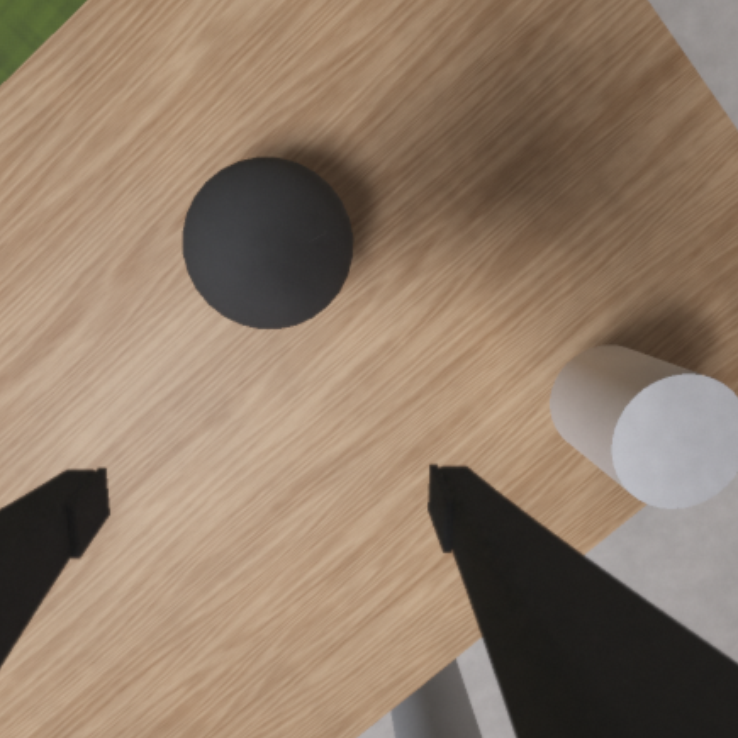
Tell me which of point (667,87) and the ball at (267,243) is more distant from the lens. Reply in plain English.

My answer is point (667,87).

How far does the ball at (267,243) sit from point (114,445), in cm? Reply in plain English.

Roughly 14.1 cm in a straight line.

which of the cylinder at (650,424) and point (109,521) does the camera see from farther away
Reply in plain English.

Point (109,521), by depth.

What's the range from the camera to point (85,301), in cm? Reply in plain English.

I'd estimate 26.0 cm.

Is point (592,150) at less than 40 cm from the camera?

Yes

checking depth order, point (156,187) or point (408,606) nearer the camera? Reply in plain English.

Point (156,187) is closer.

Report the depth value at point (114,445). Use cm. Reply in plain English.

Maybe 27.6 cm.

